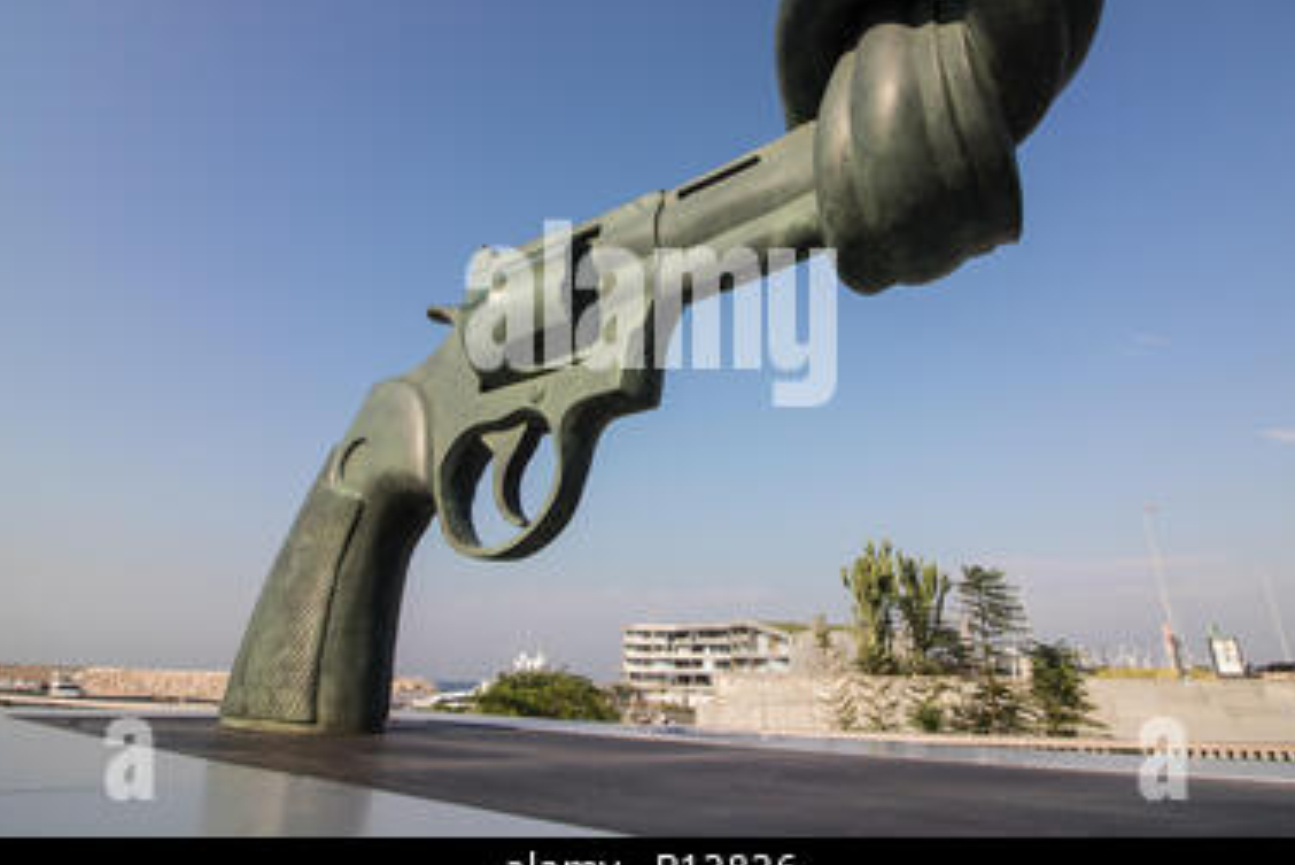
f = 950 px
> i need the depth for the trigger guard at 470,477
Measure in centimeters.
299.6 centimeters
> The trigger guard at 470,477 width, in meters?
0.402 meters
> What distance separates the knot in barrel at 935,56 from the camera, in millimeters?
1954 millimeters
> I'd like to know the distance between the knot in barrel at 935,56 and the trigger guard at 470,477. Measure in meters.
1.851 meters
